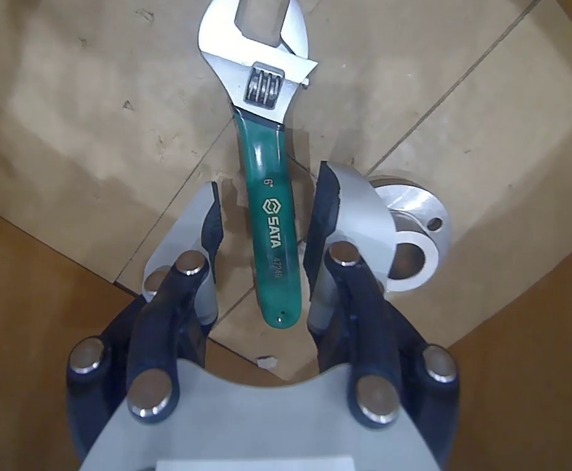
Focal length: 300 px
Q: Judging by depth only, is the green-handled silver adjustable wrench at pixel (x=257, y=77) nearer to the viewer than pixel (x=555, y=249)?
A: Yep
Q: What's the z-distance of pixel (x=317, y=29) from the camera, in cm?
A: 9.7 centimeters
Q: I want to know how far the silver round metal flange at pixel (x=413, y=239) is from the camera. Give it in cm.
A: 11.7 centimeters
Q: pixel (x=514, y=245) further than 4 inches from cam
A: Yep
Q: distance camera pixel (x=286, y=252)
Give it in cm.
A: 12.1 centimeters
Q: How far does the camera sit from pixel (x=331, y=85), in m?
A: 0.107 meters
